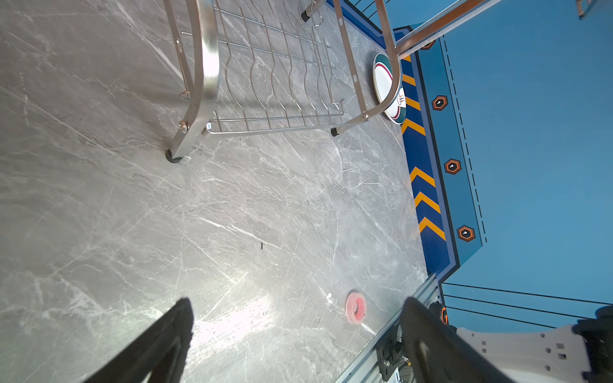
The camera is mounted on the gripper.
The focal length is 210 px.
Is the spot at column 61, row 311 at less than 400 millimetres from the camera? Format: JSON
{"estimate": true}
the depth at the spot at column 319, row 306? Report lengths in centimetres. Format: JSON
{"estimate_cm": 35.4}
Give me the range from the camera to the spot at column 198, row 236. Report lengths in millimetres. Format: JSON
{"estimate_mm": 246}
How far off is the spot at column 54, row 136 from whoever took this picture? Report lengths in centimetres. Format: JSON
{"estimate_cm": 18.1}
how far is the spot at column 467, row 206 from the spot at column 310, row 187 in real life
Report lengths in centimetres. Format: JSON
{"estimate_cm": 56.7}
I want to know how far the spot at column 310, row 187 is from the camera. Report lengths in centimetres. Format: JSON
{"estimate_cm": 38.0}
